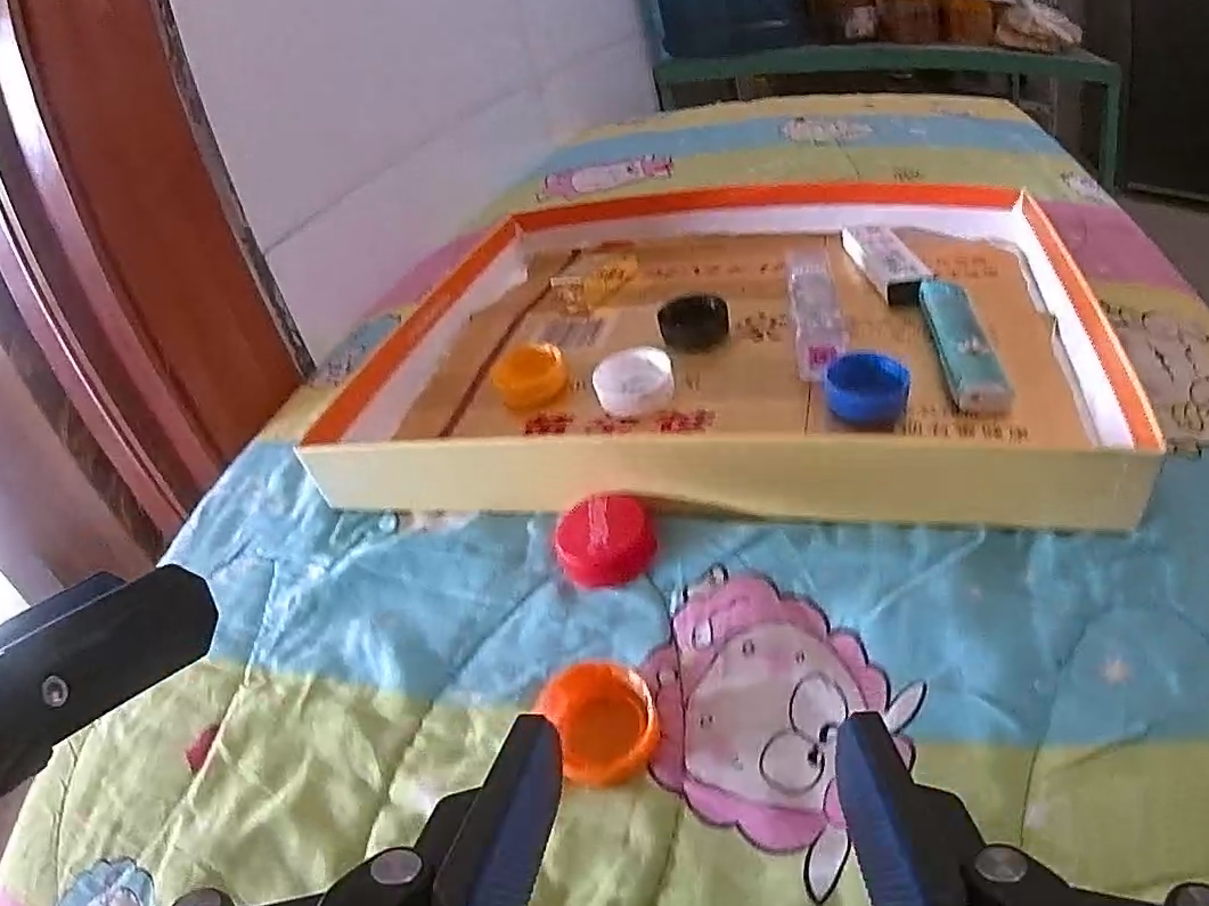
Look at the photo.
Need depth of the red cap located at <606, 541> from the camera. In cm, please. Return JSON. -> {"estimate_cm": 20.5}
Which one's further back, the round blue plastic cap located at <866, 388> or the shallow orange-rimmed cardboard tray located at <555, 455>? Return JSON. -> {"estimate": "round blue plastic cap"}
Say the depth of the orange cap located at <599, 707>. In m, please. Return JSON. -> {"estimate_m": 0.172}
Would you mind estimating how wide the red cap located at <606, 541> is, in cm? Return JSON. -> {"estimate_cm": 2.9}
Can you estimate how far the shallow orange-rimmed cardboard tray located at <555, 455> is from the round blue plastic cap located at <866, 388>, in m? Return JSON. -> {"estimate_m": 0.115}
